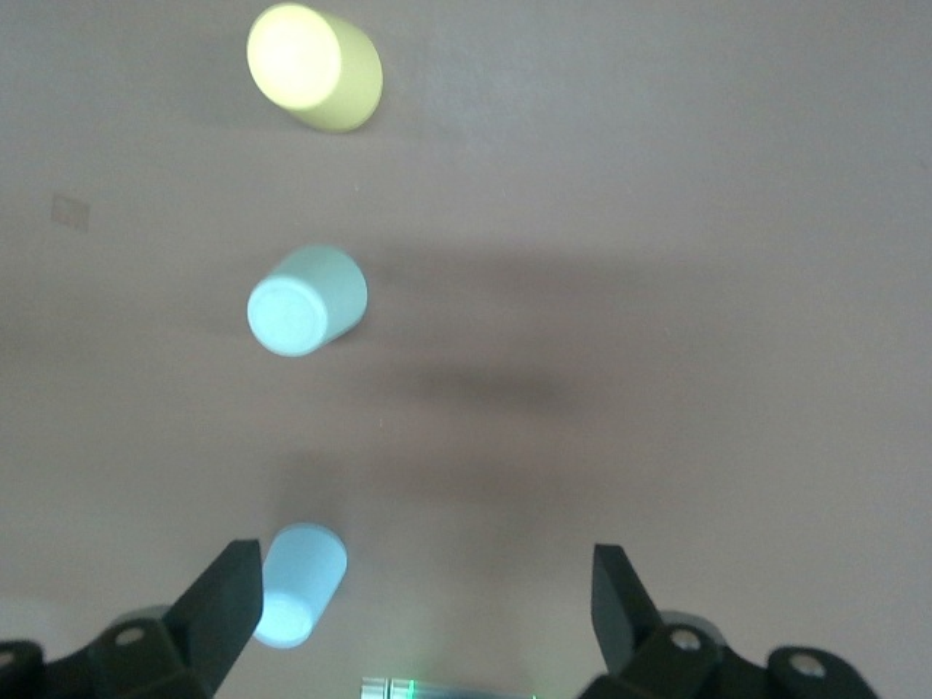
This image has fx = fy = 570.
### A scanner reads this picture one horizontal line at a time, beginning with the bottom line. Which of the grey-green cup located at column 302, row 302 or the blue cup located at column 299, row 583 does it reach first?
The blue cup.

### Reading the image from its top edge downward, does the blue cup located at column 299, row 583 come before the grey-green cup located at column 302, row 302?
No.

